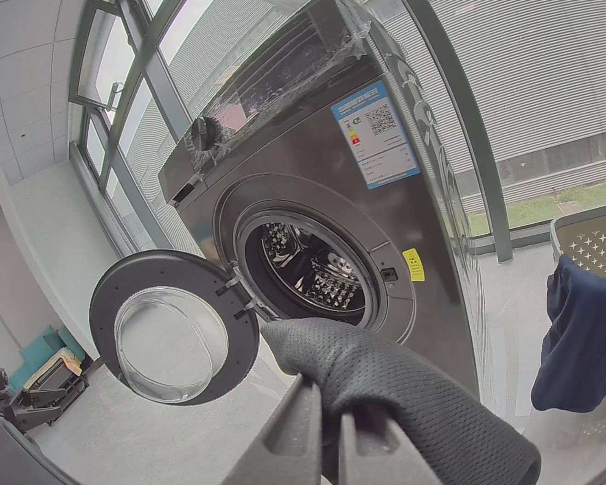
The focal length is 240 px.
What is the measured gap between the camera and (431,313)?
1.080ft

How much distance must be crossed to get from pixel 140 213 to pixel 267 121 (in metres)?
2.857

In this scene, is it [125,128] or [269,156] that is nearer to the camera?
[269,156]

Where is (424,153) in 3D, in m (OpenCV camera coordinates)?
(0.135, -0.099, 0.235)

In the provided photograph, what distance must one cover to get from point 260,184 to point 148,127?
207.9cm

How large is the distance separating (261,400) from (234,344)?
419 mm

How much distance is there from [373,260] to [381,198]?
10.7cm

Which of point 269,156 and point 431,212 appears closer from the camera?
point 431,212

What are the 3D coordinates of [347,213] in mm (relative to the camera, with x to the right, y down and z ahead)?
(61, -40, 326)

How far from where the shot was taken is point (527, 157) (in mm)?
657

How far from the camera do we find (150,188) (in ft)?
7.481

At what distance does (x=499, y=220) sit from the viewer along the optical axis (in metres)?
0.712

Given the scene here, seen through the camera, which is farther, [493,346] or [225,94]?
[493,346]

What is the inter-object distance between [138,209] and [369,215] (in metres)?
2.964

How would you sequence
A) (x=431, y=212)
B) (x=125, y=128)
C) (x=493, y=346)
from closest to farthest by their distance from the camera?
(x=431, y=212), (x=493, y=346), (x=125, y=128)

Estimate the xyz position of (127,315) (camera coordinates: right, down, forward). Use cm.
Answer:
(-43.3, 18.0, 50.4)

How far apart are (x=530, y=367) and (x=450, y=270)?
50.0 centimetres

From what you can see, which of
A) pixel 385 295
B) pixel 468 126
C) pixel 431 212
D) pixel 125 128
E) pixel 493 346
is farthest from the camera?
pixel 125 128

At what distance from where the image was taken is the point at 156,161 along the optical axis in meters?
1.947

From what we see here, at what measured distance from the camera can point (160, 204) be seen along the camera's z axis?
7.581 ft

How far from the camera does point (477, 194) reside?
820mm

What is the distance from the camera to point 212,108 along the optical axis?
13.62 inches

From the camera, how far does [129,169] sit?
2.364 m
